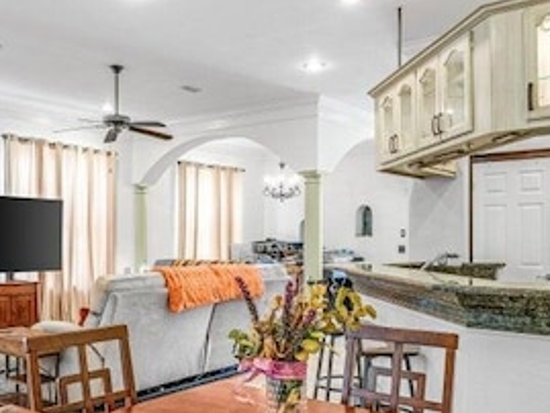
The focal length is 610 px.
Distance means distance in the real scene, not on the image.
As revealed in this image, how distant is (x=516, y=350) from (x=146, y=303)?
8.25 feet

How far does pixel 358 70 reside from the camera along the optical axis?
6.09 meters

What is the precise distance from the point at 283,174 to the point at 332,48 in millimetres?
6302

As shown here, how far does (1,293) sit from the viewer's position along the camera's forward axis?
665 cm

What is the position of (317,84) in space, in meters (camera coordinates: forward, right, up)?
(6.60, 0.44, 1.26)

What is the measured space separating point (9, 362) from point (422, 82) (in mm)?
3905

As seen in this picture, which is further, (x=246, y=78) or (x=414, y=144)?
(x=246, y=78)

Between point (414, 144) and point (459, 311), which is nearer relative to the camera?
point (459, 311)

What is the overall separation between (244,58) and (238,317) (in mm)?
2333

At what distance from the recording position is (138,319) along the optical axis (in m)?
4.22

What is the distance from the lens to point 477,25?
3.22 m

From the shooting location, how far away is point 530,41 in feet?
9.70

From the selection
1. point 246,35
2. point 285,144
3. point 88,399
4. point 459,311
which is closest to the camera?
point 88,399

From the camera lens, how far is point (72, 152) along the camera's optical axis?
7904 mm

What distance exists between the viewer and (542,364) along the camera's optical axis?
2605mm

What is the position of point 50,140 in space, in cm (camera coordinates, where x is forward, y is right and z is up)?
(770, -287, 82)

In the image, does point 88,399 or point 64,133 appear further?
point 64,133

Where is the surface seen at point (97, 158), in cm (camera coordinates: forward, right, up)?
(821, -242, 63)

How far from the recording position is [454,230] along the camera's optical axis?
6.15 meters

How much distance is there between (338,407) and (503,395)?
1.20 m

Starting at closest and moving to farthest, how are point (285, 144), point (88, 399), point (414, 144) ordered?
point (88, 399)
point (414, 144)
point (285, 144)

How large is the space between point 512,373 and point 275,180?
863 cm

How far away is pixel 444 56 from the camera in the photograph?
365cm
